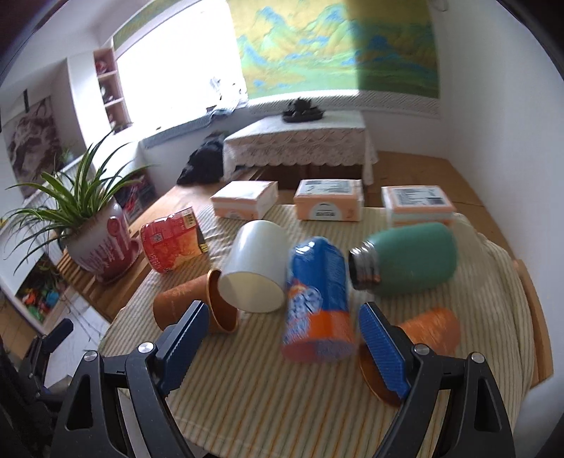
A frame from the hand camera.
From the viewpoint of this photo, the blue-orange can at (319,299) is 181 mm away.
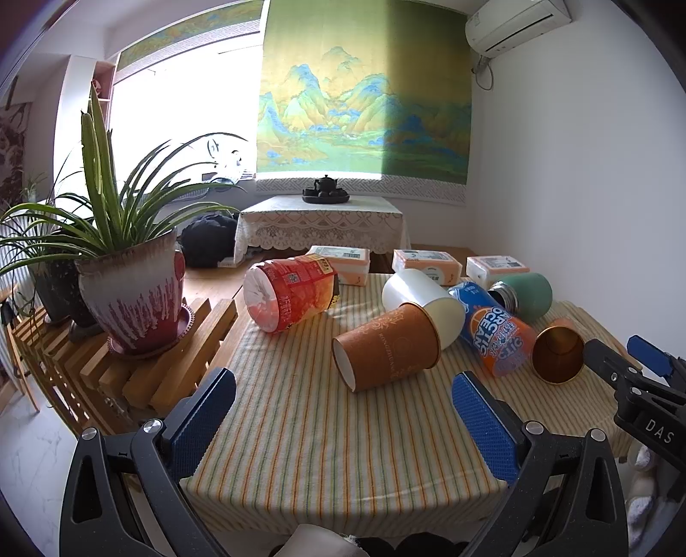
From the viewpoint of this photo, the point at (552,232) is 951 mm away.
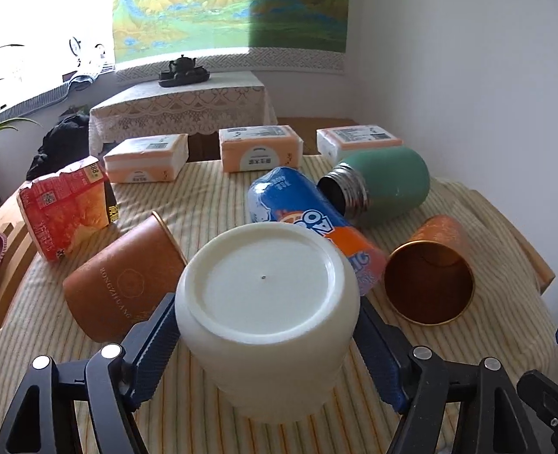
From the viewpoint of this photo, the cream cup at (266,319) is 83 mm away.
